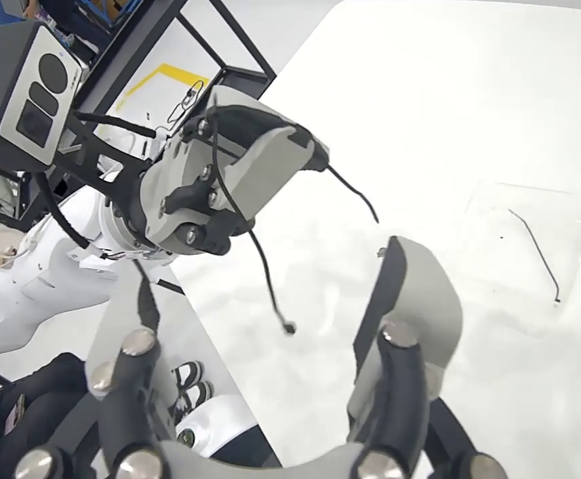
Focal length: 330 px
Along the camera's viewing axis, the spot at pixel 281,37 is 1987 mm out.
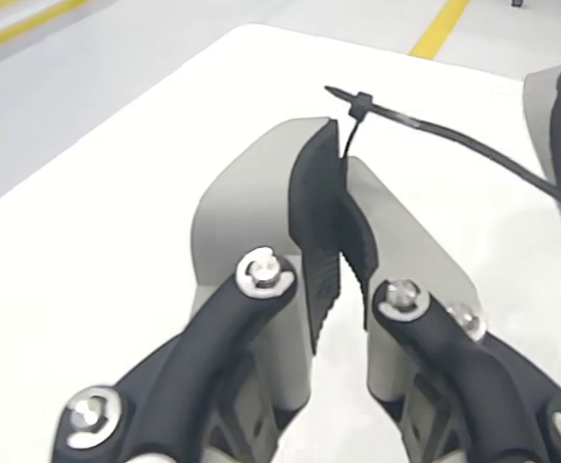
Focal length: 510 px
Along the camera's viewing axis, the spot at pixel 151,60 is 1990 mm out.
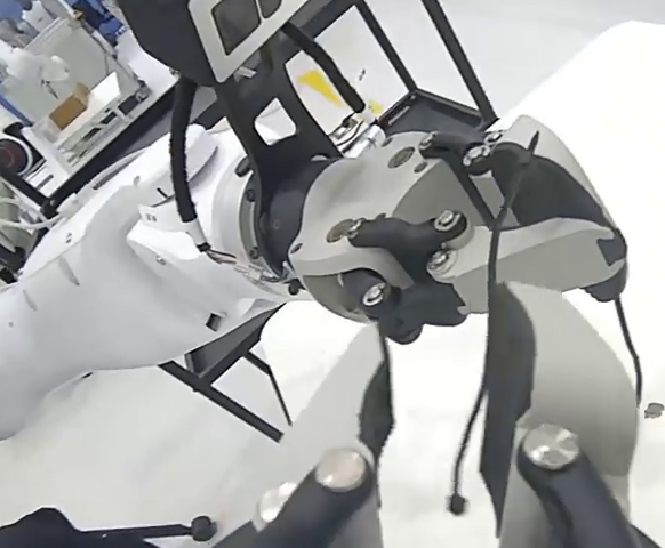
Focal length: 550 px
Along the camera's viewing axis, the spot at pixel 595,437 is 77 mm out.
